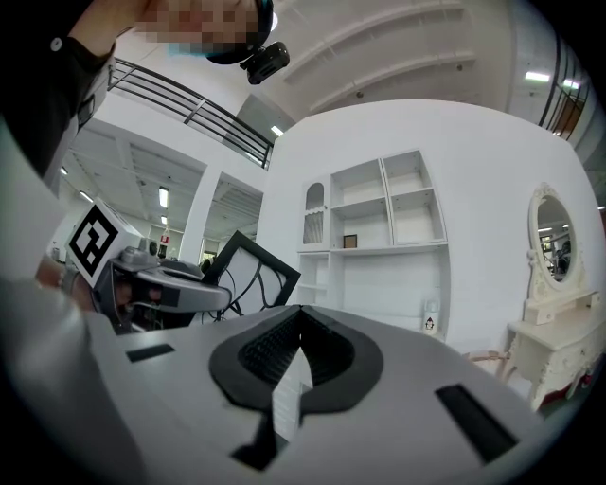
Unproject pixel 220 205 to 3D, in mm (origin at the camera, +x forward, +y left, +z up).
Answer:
(3097, 1989, 813)

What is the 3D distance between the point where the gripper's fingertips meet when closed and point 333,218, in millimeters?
988

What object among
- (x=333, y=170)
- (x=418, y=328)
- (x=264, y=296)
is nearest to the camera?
(x=264, y=296)

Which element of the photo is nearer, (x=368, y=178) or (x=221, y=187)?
(x=368, y=178)

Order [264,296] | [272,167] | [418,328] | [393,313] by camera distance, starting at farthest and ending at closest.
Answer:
[272,167] → [393,313] → [418,328] → [264,296]

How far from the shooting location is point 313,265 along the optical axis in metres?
1.232

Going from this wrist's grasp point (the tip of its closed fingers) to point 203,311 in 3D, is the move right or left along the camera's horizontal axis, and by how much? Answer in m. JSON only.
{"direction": "left", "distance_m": 0.097}

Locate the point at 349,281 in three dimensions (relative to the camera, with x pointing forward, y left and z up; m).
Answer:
(1.066, -0.365, -0.336)

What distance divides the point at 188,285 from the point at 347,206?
0.991 m

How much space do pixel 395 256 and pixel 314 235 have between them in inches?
23.54

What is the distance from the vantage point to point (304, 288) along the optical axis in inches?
43.31

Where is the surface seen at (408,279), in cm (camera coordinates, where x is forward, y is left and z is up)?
(80.7, -69.9, -27.2)

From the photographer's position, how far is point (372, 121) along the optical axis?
1.209 m

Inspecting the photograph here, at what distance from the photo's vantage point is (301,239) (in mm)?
1124

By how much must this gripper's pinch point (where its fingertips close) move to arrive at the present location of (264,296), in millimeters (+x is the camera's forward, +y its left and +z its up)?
(70, 44, -22)

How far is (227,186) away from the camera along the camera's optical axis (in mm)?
2304

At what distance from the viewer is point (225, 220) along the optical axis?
4.076 metres

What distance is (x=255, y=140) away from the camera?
247.0 centimetres

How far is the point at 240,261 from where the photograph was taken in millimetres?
168

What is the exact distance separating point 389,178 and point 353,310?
1073 mm

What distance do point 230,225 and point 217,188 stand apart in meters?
2.304

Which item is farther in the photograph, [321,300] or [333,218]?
[321,300]

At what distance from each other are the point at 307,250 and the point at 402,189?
34.11 inches

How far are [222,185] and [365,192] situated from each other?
2399 mm

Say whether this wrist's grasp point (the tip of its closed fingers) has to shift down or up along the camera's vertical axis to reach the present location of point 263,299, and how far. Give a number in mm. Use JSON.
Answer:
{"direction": "down", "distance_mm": 27}

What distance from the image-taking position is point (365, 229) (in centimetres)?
105.9

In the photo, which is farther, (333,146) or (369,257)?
(333,146)
